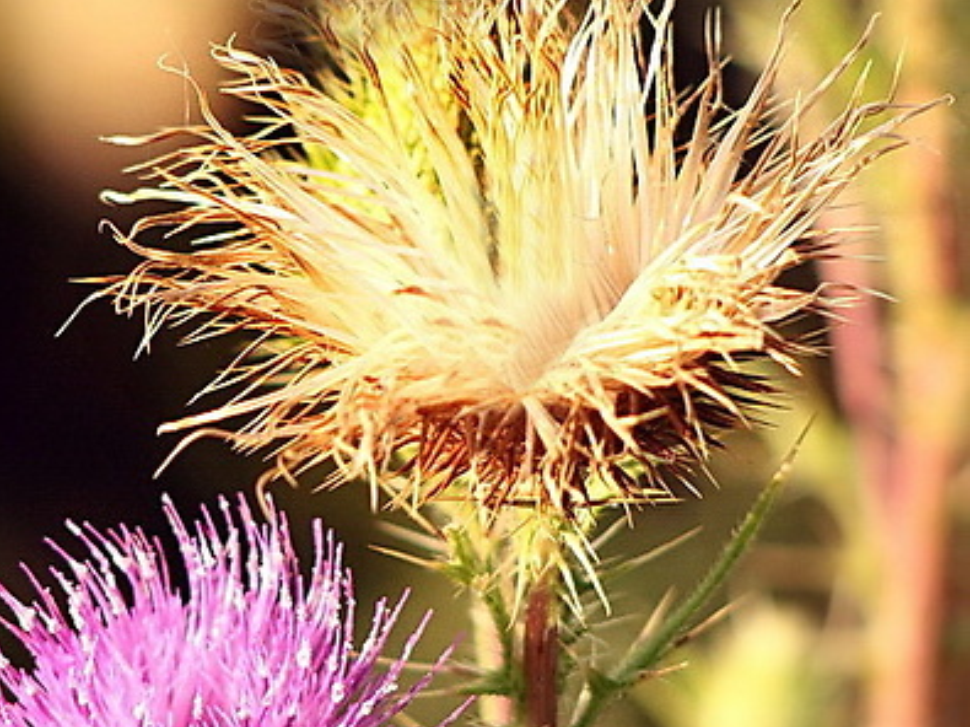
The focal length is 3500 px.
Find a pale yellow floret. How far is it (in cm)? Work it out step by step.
Location: (492, 237)
Endpoints: (109, 288), (890, 141)
Apparent span = √((890 - 109)² + (288 - 141)²) = 795 px
Real span ≈ 5.6 cm
Depth = focal length · real span / apparent span = 3500 · 5.6 / 795 = 24.7 cm
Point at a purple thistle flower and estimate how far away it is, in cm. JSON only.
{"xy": [180, 708], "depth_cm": 25.7}
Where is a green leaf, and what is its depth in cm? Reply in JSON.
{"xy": [669, 622], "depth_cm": 24.2}
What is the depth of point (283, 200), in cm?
25.0
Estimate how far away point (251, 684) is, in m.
0.256
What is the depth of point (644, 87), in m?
0.250
